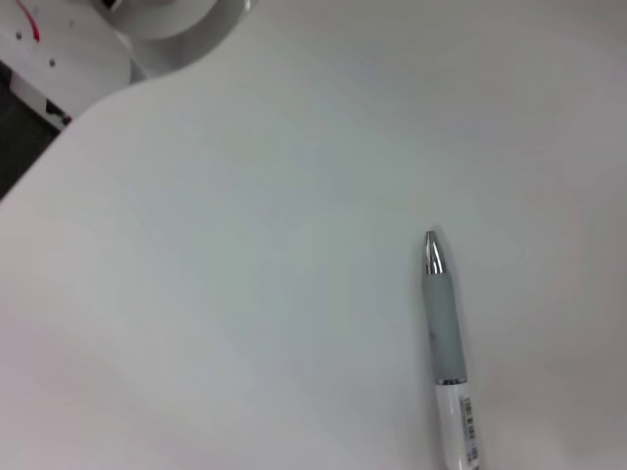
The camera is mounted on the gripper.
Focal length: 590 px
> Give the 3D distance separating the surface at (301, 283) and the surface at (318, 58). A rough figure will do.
~9 centimetres
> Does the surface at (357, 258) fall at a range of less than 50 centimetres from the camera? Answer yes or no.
Yes.
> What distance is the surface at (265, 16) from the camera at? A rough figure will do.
That's 24 centimetres.
